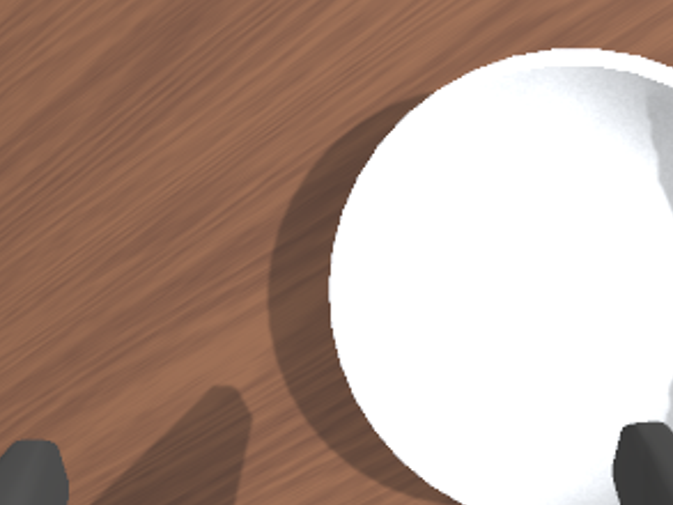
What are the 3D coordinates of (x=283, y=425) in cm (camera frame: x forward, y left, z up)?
(20.7, 1.3, -4.1)

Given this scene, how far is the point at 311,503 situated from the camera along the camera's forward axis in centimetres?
20.3

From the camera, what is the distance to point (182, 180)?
222 mm

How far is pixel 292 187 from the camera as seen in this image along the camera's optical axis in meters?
0.21

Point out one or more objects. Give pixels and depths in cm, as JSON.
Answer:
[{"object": "bowl", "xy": [570, 281], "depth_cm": 18.0}]

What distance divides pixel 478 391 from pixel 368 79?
0.07m

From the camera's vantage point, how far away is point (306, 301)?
20.7cm

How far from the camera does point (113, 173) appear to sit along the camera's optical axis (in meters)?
0.23

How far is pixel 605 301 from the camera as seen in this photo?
6.98 inches

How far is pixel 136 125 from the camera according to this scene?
0.748 feet

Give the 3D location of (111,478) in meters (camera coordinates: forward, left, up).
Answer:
(0.224, 0.058, -0.058)

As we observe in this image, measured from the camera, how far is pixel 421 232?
0.621 ft
